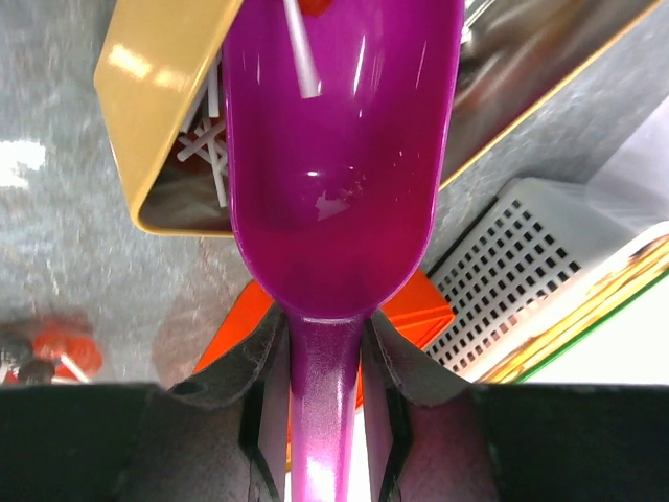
(1) Using depth, how far is the point at (17, 266) from the point at (244, 327) in cm?
Solution: Around 12.5 centimeters, point to point.
(2) Using depth, how far is the point at (300, 59) from the point at (263, 215) in cm?
Solution: Around 4.3 centimeters, point to point.
(3) Using depth, how far is the point at (85, 199) from the point at (393, 108) in cm?
Solution: Around 11.6 centimeters, point to point.
(4) Distance of the point at (263, 215) from the lens in cm?
Solution: 11.6 centimeters.
(5) The point at (410, 358) or the point at (244, 327), which one's closer?
Solution: The point at (410, 358) is closer.
